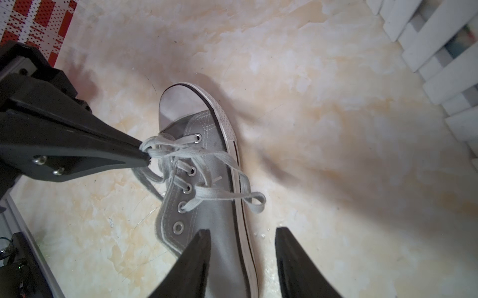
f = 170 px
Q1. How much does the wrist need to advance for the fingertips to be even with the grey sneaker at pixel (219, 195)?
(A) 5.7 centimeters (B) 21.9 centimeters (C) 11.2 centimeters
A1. A

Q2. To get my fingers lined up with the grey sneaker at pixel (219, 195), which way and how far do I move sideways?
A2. 2.0 centimeters left.

